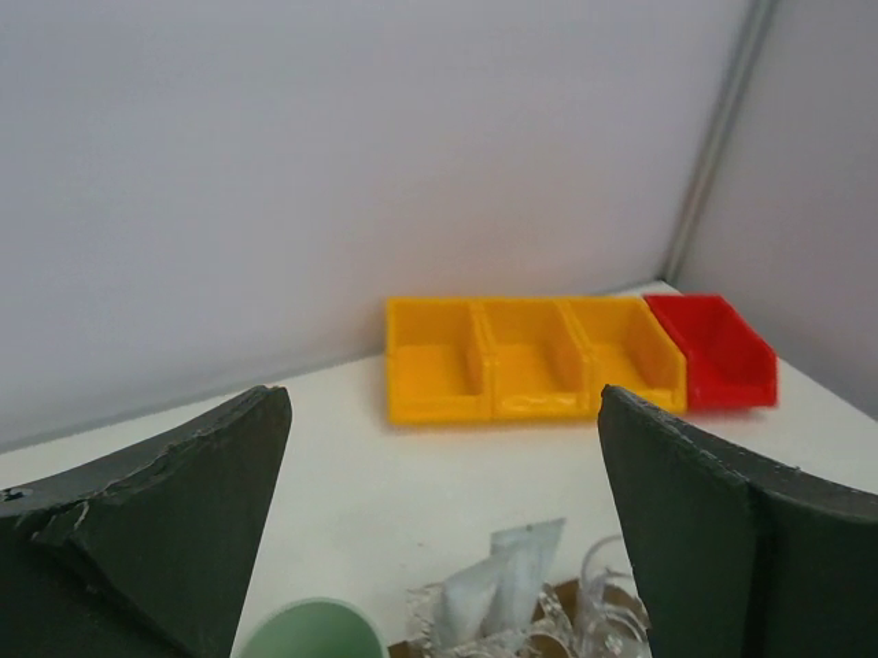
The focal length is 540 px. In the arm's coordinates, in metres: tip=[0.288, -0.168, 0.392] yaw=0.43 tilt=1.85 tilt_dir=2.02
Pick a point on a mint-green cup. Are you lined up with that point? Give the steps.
Mint-green cup: pixel (318, 627)
Going straight down, the gripper lands: below the image
Offset right in the image ≈ -0.061 m
Offset up in the image ≈ 0.057 m
Image right, in the arm's axes = (cos(yaw), sin(yaw)) = (cos(0.43), sin(0.43)) = (0.909, 0.417)
Image up, in the arm's axes = (-sin(yaw), cos(yaw)) = (-0.417, 0.909)
Move = offset right × image right + offset up × image up = -0.061 × (0.909, 0.417) + 0.057 × (-0.417, 0.909) = (-0.079, 0.026) m
Target = tip + move = (0.288, -0.168) + (-0.079, 0.026) = (0.209, -0.142) m
Distance to move = √((-0.079)² + 0.026²) = 0.083 m
Lined up (within 0.02 m)? 0.083 ≥ 0.02, so no
